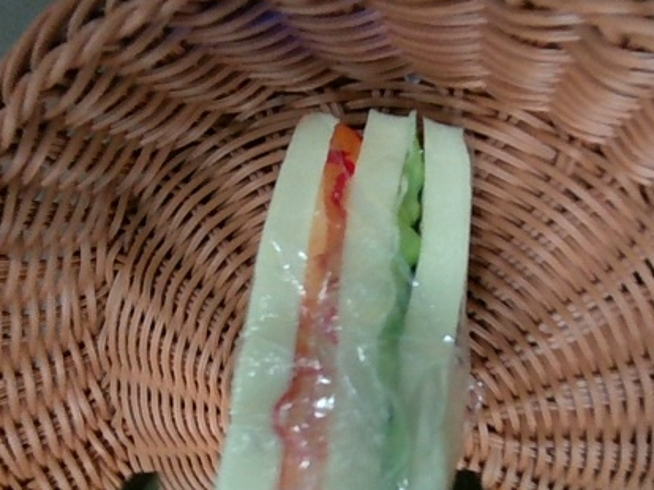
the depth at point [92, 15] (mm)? Approximately 153 mm.
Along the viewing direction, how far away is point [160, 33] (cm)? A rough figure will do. Point [160, 33] sits about 16 cm away.
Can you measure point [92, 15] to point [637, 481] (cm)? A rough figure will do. About 21 cm apart.
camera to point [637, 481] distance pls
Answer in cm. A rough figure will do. About 19 cm.
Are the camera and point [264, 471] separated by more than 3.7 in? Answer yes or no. yes
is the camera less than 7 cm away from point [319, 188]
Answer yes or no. no
